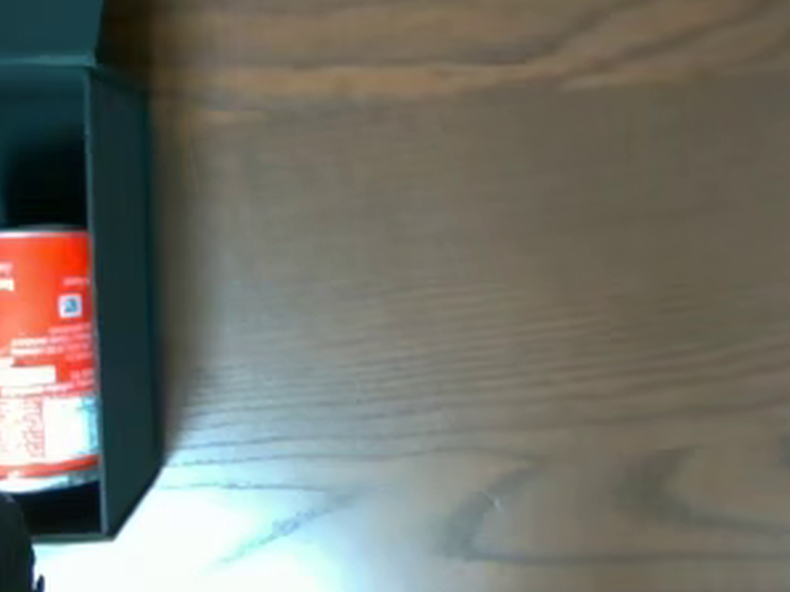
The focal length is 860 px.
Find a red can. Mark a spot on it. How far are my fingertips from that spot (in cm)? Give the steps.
Where the fingertips would meet: at (431, 560), depth ≈ 9.5 cm
Red can: at (22, 299), depth ≈ 32.7 cm
Ahead = object depth - fingertip depth = 32.7 - 9.5 = 23.2 cm
Right of the fingertips ≈ -15.7 cm
Down from the fingertips ≈ -1.4 cm
Straight-line distance = sqrt(ahead^2 + right^2 + down^2) = sqrt(23.2^2 + (-15.7)^2 + (-1.4)^2) = 28.0 cm
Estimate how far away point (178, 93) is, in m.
0.394
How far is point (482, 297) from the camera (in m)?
0.412
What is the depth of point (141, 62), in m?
0.392
